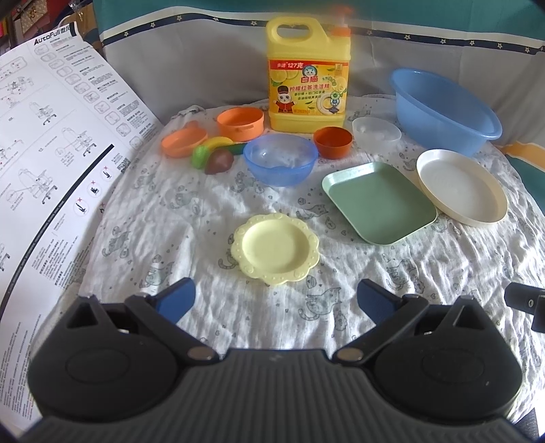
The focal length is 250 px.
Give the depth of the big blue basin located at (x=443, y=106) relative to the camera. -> About 49.4cm.
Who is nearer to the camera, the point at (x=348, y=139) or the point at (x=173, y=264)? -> The point at (x=173, y=264).
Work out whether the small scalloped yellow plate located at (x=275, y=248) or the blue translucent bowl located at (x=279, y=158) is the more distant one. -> The blue translucent bowl.
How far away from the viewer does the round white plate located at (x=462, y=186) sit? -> About 35.5cm.
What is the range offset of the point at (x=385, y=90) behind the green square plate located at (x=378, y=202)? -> About 18.2cm.
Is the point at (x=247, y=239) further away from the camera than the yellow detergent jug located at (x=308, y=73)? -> No.
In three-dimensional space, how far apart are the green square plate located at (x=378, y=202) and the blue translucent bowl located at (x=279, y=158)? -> About 16.6cm.
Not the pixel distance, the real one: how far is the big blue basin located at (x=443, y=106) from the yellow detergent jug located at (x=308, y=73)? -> About 38.9cm.
